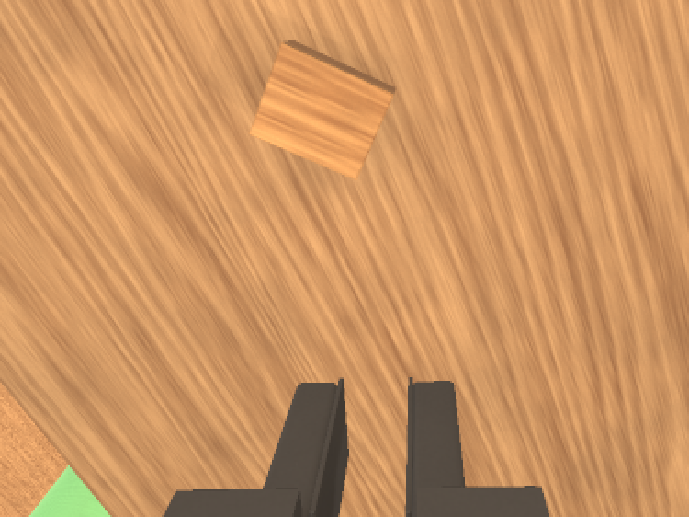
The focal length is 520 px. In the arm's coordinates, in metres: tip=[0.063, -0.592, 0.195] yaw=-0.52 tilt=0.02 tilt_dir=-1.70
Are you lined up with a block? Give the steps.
Block: at (320, 109)
Spot straight below the gripper: (395, 215)
Gap right in the picture ≈ -0.026 m
Gap up in the picture ≈ 0.052 m
Picture right, in the arm's axes = (cos(yaw), sin(yaw)) = (cos(-0.52), sin(-0.52)) = (0.868, -0.497)
Picture up, in the arm's axes = (-sin(yaw), cos(yaw)) = (0.497, 0.868)
Move = gap right * picture right + gap up * picture up = -0.026 * (0.868, -0.497) + 0.052 * (0.497, 0.868) = (0.003, 0.058) m
New position = tip + move = (0.063, -0.592) + (0.003, 0.058) = (0.066, -0.534) m
Distance to move = sqrt(0.003^2 + 0.058^2) = 0.058 m
Lined up (within 0.02 m)? 0.058 >= 0.02, so no
